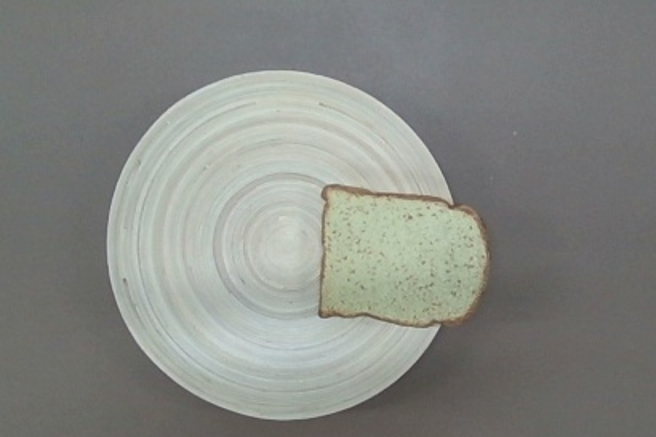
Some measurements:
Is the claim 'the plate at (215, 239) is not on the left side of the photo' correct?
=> No
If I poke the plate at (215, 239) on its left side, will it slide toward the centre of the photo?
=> Yes
